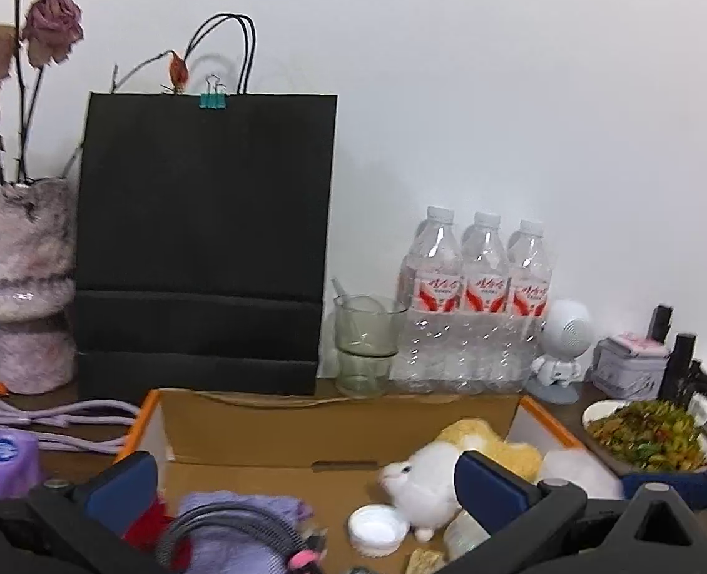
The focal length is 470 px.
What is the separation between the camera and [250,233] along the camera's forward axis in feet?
1.431

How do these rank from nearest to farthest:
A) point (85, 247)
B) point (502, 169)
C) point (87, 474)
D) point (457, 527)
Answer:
point (457, 527) < point (87, 474) < point (85, 247) < point (502, 169)

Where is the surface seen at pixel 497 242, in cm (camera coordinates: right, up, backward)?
(17.8, 5.7, -56.1)

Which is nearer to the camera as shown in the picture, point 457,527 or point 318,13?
point 457,527

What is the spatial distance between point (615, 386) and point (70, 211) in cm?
75.5

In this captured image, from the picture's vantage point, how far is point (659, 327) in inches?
25.91

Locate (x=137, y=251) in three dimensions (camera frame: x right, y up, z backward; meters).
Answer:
(-0.206, 0.038, -0.418)

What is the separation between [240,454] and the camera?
14.54 inches

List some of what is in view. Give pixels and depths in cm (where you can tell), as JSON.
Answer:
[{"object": "black paper bag", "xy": [206, 234], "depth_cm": 43.1}, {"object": "coiled grey cable", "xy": [228, 531]}, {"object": "cardboard box", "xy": [341, 422], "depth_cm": 38.0}, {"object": "white bottle cap", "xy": [378, 531], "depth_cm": 29.1}, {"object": "glass", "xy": [366, 344]}]

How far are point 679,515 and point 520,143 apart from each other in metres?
0.575

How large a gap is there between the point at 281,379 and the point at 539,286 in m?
0.338

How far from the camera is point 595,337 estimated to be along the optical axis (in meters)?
0.661

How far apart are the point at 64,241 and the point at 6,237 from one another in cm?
6.9

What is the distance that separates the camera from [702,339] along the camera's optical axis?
70.8 centimetres

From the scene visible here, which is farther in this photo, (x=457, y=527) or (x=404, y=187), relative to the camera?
(x=404, y=187)

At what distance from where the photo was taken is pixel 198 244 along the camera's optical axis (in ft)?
1.413

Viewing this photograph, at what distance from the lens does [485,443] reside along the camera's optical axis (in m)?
0.348

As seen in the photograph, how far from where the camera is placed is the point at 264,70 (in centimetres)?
50.5
